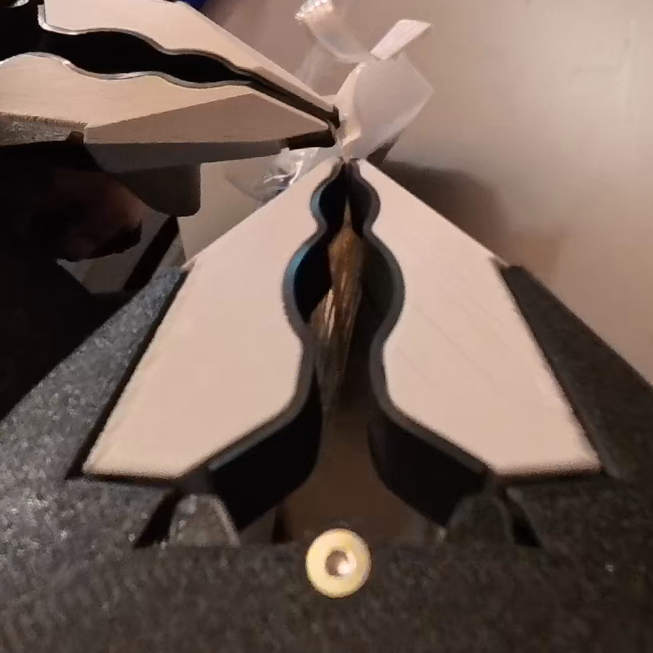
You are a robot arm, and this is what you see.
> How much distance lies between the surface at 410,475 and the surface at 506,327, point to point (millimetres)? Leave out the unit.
27
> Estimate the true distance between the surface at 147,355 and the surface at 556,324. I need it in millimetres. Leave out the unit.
62
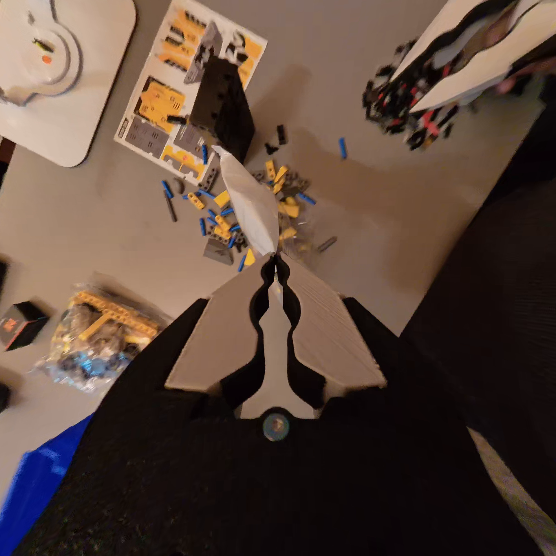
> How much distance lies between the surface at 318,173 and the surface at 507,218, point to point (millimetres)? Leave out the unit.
212
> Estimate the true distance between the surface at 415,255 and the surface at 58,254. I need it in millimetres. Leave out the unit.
490
